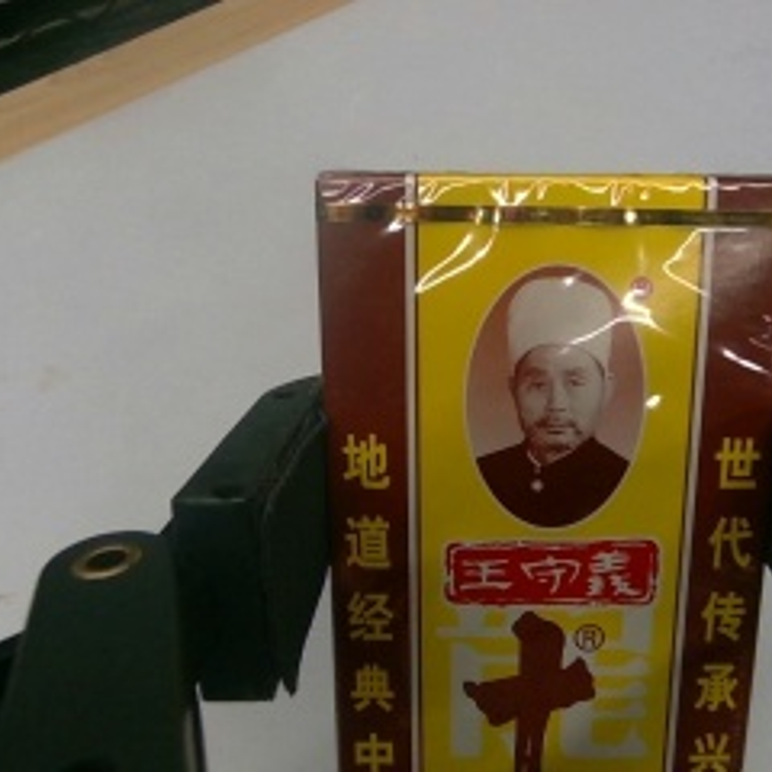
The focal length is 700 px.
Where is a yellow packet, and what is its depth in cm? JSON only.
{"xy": [561, 484], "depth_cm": 8.7}
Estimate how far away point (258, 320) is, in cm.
22.2
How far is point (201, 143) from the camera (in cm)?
27.6
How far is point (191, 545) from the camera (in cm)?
6.7
